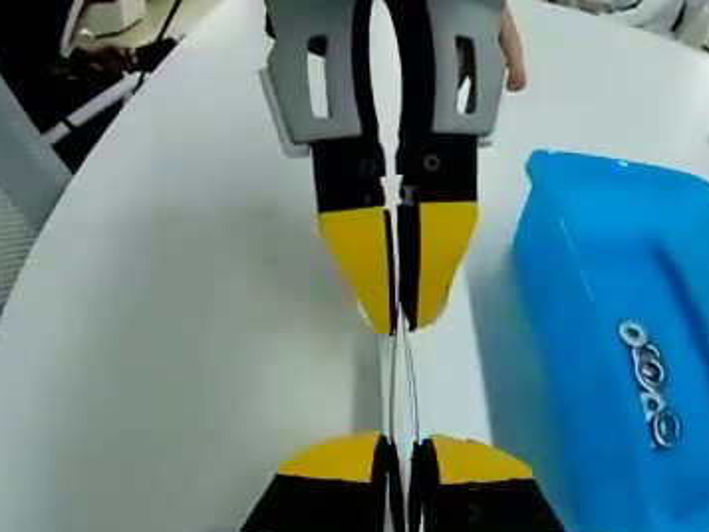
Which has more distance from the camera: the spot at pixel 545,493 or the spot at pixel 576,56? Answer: The spot at pixel 576,56.
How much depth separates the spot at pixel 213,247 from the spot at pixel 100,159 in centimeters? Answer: Approx. 4.7 centimeters.
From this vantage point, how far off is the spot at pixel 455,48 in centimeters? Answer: Approx. 11.8 centimeters.
